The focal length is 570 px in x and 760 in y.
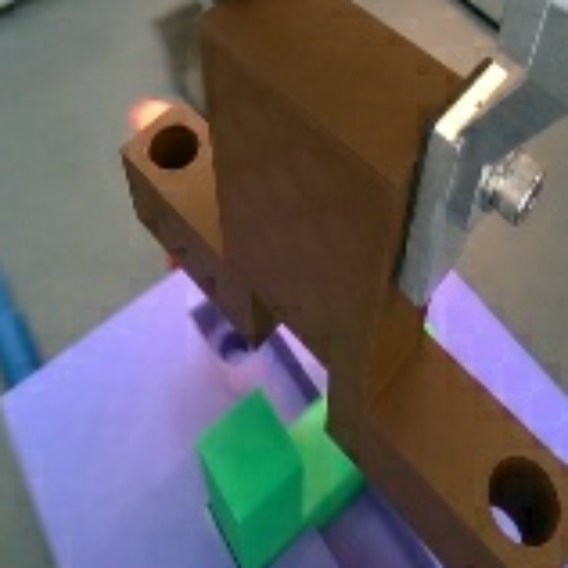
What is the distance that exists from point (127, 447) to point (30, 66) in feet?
1.114

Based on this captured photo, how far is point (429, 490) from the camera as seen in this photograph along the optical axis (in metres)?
0.162

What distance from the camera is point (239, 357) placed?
32.7 cm

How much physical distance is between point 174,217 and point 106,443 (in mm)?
105

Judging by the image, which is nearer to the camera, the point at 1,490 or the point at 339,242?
the point at 339,242

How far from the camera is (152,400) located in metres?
0.280

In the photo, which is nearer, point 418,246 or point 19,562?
point 418,246

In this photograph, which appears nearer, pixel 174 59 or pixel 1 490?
pixel 1 490

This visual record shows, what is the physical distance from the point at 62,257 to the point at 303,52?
0.307 m

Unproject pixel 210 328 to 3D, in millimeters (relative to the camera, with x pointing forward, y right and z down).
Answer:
(321, -42, 19)

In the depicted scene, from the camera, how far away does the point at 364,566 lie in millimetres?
263

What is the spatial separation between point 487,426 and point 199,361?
16.1cm

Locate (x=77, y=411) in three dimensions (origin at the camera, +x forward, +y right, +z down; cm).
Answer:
(27.8, -10.2, 4.7)

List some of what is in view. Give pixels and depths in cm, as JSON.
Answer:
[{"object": "green block", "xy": [275, 487], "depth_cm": 20.4}]

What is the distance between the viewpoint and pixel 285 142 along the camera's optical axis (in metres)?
0.135

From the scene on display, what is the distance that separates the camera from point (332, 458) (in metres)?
0.255

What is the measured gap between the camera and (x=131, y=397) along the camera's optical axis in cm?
28.1

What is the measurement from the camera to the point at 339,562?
0.264 metres
